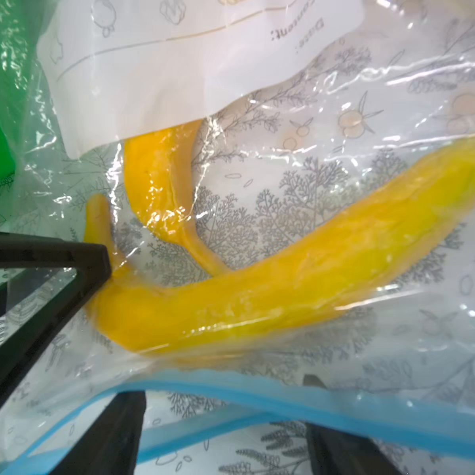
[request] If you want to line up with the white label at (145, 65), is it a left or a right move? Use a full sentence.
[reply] Compared with the jaws, the white label at (145, 65) is off to the left.
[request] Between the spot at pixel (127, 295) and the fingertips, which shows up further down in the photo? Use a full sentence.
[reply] The fingertips are further down in the photo.
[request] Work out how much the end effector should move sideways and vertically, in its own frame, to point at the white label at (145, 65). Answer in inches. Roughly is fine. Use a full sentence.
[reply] To center the white label at (145, 65) on the tool axis, the gripper moves 1 in left and 4 in up.
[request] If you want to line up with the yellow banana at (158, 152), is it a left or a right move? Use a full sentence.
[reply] Compared with the jaws, the yellow banana at (158, 152) is off to the left.
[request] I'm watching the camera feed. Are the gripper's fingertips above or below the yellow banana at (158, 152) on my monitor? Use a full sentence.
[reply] The gripper's fingertips appear below the yellow banana at (158, 152) in the camera image.
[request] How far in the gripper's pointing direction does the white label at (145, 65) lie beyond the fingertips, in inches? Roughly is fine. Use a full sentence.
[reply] Counting only the direction the gripper points, the white label at (145, 65) is ahead of the jaw tips by 3 in.
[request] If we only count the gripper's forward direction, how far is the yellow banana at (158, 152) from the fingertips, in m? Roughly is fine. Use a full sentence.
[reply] The along-axis distance from the fingertips to the yellow banana at (158, 152) works out to 0.07 m.
